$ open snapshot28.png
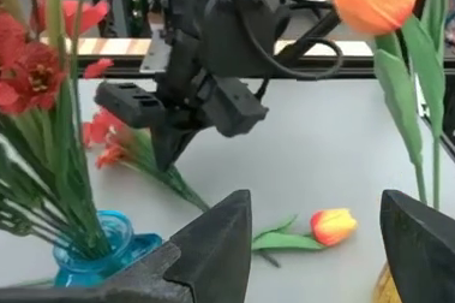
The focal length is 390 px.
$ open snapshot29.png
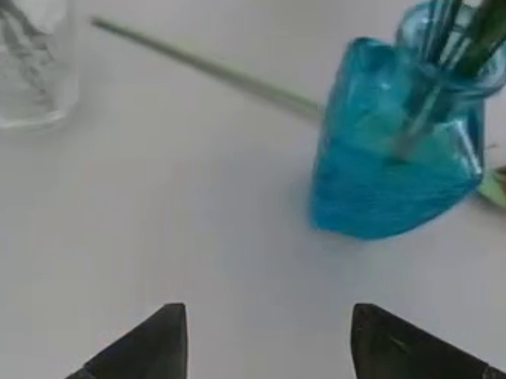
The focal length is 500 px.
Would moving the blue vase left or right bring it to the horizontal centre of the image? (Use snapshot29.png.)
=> left
